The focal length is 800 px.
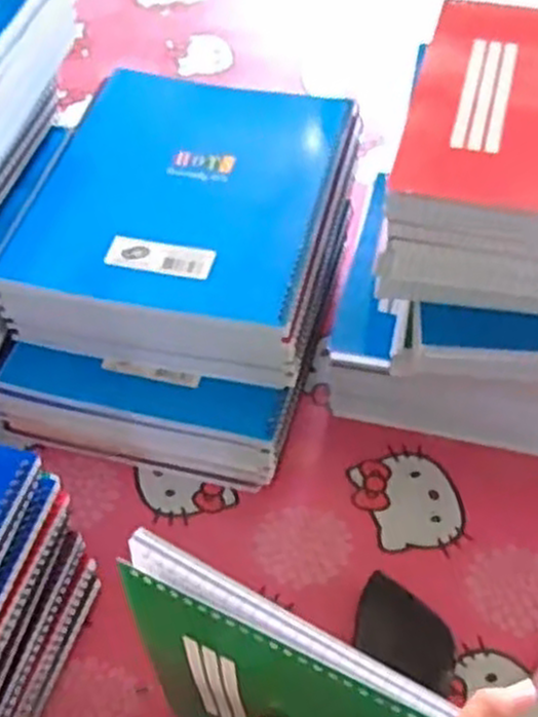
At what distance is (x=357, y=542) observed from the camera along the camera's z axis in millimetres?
537

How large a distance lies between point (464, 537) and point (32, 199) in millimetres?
388

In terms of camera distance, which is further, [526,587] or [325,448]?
[325,448]

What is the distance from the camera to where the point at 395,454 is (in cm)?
58.7

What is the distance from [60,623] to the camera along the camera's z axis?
467 mm

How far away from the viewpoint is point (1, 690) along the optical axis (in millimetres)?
411

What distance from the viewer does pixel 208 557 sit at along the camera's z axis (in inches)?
20.90

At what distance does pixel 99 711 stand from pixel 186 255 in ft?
0.989

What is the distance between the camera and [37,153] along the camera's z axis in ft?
2.094

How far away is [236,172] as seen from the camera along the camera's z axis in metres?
0.616

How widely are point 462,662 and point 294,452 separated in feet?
0.631

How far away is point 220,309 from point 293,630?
28.4 cm

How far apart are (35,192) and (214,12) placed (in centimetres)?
50.8

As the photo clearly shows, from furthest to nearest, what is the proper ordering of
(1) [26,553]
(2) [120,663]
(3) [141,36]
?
1. (3) [141,36]
2. (2) [120,663]
3. (1) [26,553]

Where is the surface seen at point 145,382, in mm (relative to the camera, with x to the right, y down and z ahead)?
(-88, 19, 572)

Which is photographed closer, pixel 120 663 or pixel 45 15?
pixel 120 663

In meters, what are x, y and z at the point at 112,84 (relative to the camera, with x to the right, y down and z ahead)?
(-0.127, -0.216, 0.694)

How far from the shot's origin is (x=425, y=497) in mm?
563

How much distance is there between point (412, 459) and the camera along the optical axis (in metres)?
0.582

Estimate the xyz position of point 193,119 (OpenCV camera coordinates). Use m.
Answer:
(-0.059, -0.181, 0.661)

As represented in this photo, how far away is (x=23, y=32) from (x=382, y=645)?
0.461 m

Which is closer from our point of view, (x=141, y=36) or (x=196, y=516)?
(x=196, y=516)

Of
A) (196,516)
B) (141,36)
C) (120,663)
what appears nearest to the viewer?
(120,663)
